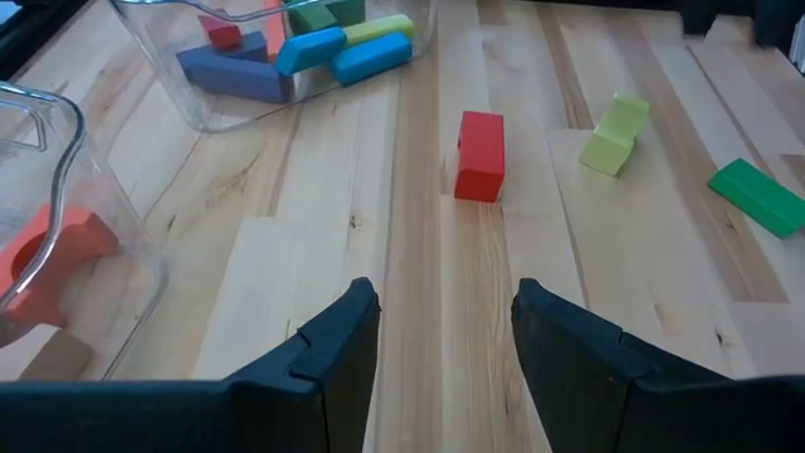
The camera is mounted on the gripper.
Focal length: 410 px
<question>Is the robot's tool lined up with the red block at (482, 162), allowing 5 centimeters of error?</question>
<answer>yes</answer>
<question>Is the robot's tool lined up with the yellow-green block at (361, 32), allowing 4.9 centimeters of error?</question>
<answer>no</answer>
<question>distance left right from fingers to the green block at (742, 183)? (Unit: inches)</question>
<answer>right 9.2 inches</answer>
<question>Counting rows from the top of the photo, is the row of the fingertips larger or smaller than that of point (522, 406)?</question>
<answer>smaller</answer>
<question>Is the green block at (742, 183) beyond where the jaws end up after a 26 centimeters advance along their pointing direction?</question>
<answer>no</answer>
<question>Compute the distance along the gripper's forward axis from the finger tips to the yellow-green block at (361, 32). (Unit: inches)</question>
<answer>approx. 12.1 inches</answer>
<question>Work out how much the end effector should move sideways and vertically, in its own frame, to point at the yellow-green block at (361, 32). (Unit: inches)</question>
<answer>left 2.0 inches, up 3.9 inches</answer>
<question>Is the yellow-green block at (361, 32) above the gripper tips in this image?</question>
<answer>yes</answer>
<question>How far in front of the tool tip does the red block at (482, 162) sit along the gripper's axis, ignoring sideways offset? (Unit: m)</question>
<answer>approx. 0.172 meters</answer>
